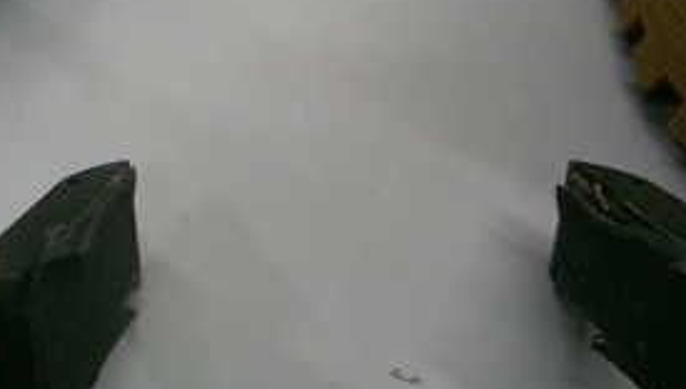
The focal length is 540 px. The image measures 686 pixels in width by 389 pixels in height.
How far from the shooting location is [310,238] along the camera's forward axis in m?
0.107

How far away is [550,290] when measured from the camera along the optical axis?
4.14 inches

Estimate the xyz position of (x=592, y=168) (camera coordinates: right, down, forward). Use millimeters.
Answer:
(38, -4, 86)

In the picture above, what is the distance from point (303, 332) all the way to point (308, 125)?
4.6cm

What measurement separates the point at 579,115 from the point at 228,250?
0.084 metres

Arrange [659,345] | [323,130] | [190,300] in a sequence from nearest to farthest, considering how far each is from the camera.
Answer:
1. [659,345]
2. [190,300]
3. [323,130]

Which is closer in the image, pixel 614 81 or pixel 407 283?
pixel 407 283

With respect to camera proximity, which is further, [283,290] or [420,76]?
[420,76]

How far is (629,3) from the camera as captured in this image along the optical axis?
0.430ft

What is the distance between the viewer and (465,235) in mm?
110

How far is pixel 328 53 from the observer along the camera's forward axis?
0.132m

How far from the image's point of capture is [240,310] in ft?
0.325

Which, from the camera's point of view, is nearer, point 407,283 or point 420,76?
point 407,283

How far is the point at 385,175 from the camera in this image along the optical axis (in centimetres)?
11.5

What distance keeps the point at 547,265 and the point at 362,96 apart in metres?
0.053

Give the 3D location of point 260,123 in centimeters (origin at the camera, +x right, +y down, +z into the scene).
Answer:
(-1.9, -1.6, 12.0)

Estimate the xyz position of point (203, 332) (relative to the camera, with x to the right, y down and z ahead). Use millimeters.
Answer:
(-25, 25, 97)

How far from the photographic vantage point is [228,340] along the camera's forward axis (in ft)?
0.316

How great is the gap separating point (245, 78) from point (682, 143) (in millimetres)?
99

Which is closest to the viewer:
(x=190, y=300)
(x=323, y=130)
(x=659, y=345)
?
(x=659, y=345)

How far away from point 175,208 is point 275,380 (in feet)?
0.129

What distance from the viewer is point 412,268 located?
0.106 metres

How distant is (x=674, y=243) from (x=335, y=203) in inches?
2.35
